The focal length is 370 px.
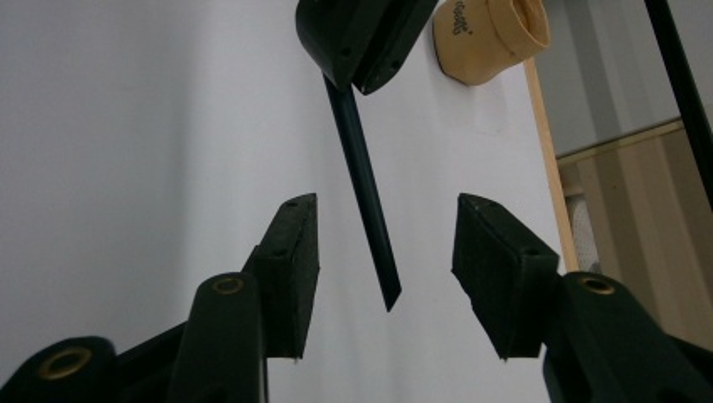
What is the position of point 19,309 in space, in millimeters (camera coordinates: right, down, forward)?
(-115, 37, 124)

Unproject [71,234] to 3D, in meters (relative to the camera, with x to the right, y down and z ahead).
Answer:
(-0.108, 0.013, 0.138)

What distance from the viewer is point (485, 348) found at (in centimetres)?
28.1

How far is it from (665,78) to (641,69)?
7.8cm

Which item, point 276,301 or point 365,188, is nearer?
point 276,301

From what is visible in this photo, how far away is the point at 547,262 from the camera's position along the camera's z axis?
68 millimetres

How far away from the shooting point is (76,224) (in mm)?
139

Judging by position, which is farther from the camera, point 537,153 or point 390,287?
point 537,153

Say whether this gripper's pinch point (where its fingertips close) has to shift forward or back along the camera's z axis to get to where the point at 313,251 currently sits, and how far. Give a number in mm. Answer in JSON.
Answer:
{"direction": "back", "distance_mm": 18}

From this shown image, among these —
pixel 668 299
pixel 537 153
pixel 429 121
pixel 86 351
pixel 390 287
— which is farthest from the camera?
pixel 668 299

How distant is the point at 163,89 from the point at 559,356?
18.5 cm

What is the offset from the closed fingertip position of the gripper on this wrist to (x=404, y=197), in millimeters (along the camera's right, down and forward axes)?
(26, -9, 150)

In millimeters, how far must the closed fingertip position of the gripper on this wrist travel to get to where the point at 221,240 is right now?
95

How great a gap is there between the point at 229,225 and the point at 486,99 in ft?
1.010

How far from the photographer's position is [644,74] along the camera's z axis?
1218mm

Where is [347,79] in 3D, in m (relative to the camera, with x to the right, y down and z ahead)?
(-0.002, -0.032, 0.097)

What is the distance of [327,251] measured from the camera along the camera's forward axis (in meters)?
0.209

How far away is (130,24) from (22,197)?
0.092 m

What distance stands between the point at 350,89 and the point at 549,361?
8.0 centimetres

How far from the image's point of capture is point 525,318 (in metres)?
0.072

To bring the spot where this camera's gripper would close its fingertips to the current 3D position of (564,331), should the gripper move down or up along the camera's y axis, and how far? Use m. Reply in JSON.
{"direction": "down", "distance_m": 0.017}

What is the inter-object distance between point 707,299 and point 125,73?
4.809 feet

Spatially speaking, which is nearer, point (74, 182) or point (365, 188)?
point (365, 188)

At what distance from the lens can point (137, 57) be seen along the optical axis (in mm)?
168

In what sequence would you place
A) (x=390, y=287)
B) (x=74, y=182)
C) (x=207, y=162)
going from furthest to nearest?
(x=207, y=162) → (x=74, y=182) → (x=390, y=287)

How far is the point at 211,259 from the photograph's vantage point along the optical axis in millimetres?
168

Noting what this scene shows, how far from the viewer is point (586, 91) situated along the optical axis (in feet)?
4.425
